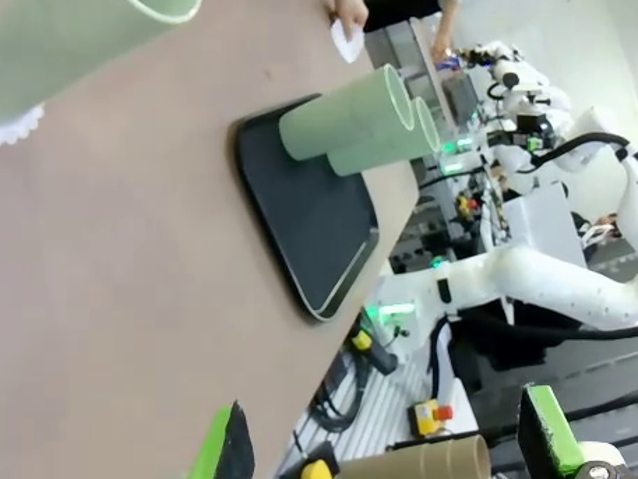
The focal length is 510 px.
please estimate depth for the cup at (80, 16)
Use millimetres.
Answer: 210 millimetres
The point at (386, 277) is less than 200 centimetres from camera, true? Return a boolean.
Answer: true
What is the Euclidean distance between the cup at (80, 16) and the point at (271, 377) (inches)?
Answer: 15.2 inches
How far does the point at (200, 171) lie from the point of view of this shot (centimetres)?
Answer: 48.8 centimetres
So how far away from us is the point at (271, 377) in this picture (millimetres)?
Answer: 502 millimetres
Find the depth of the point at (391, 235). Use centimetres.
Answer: 95.1 centimetres
